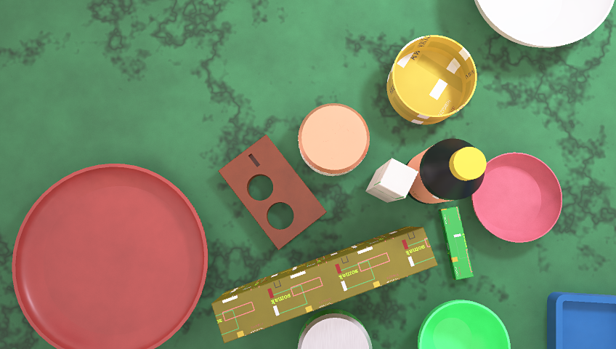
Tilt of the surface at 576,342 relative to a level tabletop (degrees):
0 degrees
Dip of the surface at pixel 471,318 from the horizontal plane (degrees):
42 degrees
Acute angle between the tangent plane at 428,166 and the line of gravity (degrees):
32 degrees
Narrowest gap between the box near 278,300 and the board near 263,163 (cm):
2.6 cm
